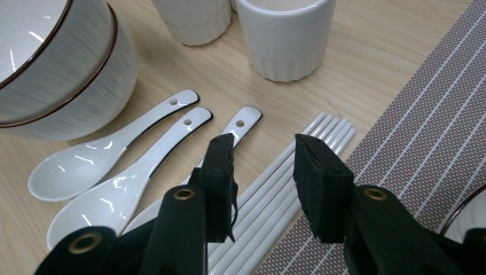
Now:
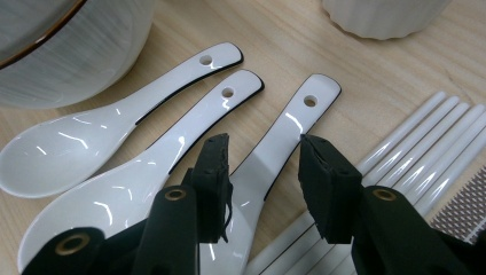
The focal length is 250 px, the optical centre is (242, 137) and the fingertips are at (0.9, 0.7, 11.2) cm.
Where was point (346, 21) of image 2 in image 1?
[262, 71]
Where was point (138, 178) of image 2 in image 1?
[128, 183]
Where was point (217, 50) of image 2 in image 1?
[181, 95]
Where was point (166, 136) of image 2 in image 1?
[148, 153]
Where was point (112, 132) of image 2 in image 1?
[111, 153]
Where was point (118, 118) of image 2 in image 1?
[115, 144]
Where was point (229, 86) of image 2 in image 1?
[189, 118]
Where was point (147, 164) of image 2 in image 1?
[134, 173]
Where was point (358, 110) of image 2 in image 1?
[273, 127]
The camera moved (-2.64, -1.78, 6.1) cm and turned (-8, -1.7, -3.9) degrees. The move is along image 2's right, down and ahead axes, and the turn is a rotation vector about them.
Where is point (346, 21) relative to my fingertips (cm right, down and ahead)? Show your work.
Same point in image 1: (262, 71)
Lens distortion: small
Corrected for the turn = (262, 71) rotated by (8, 1.7, 3.9) degrees = (277, 34)
Shift in x = 277 - 346 = -69 px
Pixels from centre = 277 - 242 = 35 px
Depth = (focal length * move right - pixels from centre * move ahead) / shift = (250 * (-2.64) - 35 * 6.1) / (-69) = (-660 - 213.5) / (-69) = -873.5 / (-69) = 12.7 cm
Right of the camera = (x - centre x) * depth / focal length = (346 - 242) * 12.7 / 250 = 5.3 cm
Down from the camera = (y - centre y) * depth / focal length = (21 - 137) * 12.7 / 250 = -5.9 cm
From the fingertips = (right, down, depth) - fingertips = (5.3, -5.9, 12.7) - (0.9, 0.7, 11.2) = (4.4, -6.6, 1.5) cm
Is that point where the fingertips would close? no
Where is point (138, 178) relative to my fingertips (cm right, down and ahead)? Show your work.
Same point in image 1: (128, 183)
Lens distortion: small
Corrected for the turn = (128, 183) rotated by (8, 1.7, 3.9) degrees = (137, 140)
Shift in y = 140 - 178 = -38 px
Pixels from centre = 140 - 137 = 3 px
Depth = (focal length * move down - pixels from centre * move ahead) / shift = (250 * (-1.78) - 3 * 6.1) / (-38) = (-445 - 18.3) / (-38) = -463.3 / (-38) = 12.2 cm
Right of the camera = (x - centre x) * depth / focal length = (138 - 242) * 12.2 / 250 = -5.1 cm
Down from the camera = (y - centre y) * depth / focal length = (178 - 137) * 12.2 / 250 = 2.0 cm
From the fingertips = (right, down, depth) - fingertips = (-5.1, 2.0, 12.2) - (0.9, 0.7, 11.2) = (-6.0, 1.3, 1.0) cm
Is that point where the fingertips would close? no
